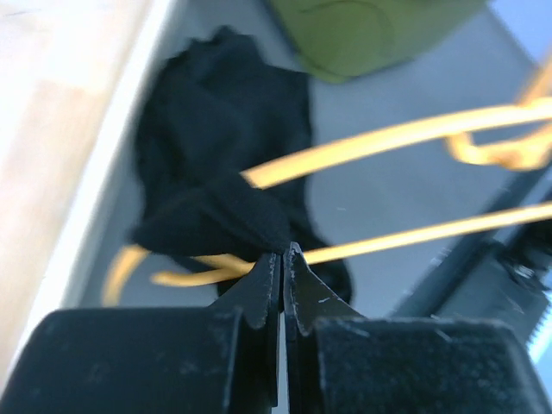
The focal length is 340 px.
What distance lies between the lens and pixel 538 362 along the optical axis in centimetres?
41.1

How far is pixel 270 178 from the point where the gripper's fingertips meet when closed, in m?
0.034

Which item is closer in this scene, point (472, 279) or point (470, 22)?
point (472, 279)

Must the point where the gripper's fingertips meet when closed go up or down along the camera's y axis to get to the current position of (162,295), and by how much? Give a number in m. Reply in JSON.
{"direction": "down", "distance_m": 0.059}

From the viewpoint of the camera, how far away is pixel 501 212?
463 mm

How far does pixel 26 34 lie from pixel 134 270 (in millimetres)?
245

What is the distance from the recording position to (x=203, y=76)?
0.880 feet

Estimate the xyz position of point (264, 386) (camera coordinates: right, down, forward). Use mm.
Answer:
(-3, 34, 63)

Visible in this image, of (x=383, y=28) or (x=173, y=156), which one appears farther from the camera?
(x=383, y=28)

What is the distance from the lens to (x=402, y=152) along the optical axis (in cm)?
43.3

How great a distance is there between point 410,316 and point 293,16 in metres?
0.404

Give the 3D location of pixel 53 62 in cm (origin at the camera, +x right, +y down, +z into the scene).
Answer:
(-21.5, -13.7, 31.5)

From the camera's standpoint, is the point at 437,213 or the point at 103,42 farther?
the point at 437,213

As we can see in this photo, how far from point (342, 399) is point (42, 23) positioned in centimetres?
42.2

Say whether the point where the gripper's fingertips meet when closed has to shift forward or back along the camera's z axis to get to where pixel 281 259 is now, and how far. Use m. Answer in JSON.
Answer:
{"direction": "back", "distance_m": 0.027}

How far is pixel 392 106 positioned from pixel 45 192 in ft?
1.334

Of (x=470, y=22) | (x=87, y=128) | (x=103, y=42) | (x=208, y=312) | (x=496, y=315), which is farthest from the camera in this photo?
(x=470, y=22)

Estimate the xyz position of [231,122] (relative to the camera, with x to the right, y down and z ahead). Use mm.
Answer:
(-38, -67, 263)

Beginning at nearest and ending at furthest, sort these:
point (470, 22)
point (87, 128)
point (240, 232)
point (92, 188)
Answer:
point (240, 232)
point (92, 188)
point (87, 128)
point (470, 22)

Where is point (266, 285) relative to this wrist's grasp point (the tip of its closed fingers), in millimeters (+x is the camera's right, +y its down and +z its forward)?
(-5, 3, -54)

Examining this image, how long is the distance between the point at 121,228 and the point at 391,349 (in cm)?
31.1

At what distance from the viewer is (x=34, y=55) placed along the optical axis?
311 mm

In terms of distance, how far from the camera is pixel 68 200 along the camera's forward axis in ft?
0.949

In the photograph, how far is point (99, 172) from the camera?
0.260 meters

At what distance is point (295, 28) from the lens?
14.94 inches

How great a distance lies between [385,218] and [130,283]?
282 mm

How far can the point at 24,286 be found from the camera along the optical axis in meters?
0.264
